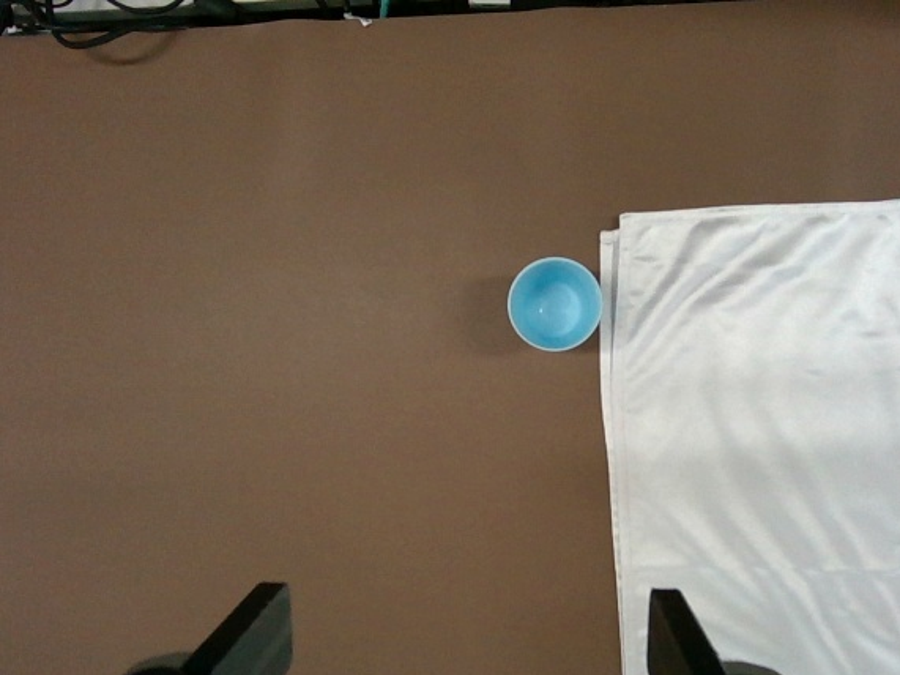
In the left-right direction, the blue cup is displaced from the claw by 0.05 m right.
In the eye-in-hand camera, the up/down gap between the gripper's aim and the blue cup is 0.11 m up.
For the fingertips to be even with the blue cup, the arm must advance 0.42 m.
